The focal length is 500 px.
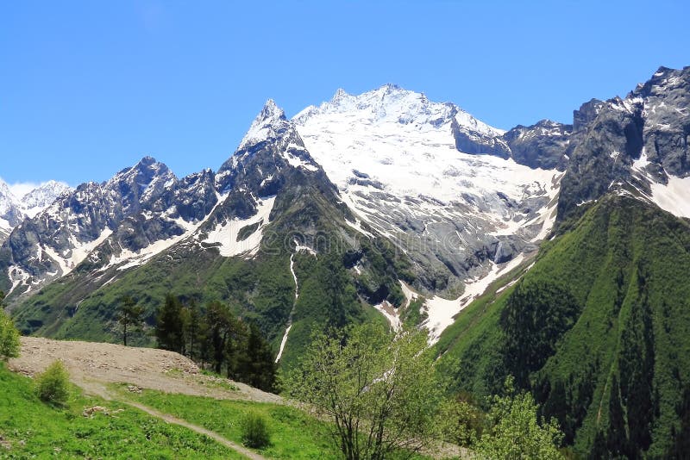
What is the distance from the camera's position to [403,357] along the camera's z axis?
33812mm

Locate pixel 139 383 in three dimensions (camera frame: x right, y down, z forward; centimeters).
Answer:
(-2348, 1758, 5734)

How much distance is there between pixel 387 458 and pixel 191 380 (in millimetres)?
36737

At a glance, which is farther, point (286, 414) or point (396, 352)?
point (286, 414)

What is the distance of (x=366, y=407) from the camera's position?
33.2 metres

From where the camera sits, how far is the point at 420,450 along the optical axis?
121ft

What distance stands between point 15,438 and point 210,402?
2510 centimetres

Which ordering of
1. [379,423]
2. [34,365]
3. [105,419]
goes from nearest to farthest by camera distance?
[379,423] → [105,419] → [34,365]

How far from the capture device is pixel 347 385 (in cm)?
3384

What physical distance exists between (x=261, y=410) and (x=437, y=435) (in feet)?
75.6

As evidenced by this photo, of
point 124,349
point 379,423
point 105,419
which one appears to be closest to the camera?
point 379,423

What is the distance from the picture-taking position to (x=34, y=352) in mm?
58438

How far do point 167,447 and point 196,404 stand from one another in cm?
1813

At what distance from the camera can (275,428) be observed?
158ft

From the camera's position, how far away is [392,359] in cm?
3456

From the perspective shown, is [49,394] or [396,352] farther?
[49,394]

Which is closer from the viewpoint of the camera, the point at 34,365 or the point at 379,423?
the point at 379,423

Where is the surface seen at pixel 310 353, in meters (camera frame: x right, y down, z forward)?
(-2.52, 9.15, 37.12)

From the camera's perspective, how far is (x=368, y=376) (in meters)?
34.1

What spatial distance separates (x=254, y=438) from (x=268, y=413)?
11274mm

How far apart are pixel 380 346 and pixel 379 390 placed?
312 cm

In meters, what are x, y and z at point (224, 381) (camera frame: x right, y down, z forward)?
(-16.08, 20.23, 67.12)

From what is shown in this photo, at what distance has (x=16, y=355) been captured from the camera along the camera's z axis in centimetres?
4903
